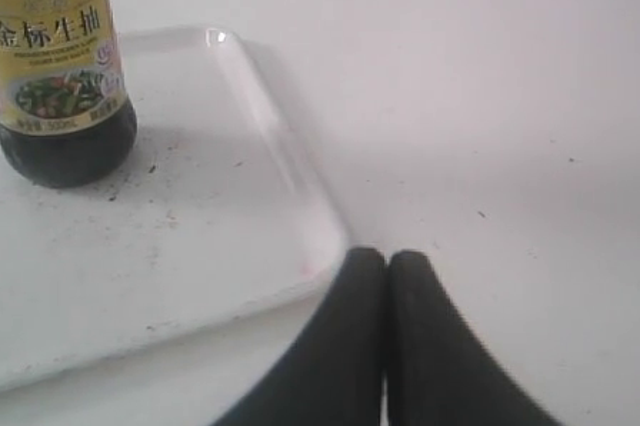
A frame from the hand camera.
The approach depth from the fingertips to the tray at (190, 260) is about 7.6 inches.
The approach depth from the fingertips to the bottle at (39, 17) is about 8.5 inches.
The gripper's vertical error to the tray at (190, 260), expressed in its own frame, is 4.4 inches down.
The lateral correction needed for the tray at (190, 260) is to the left.
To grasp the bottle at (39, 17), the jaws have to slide left.
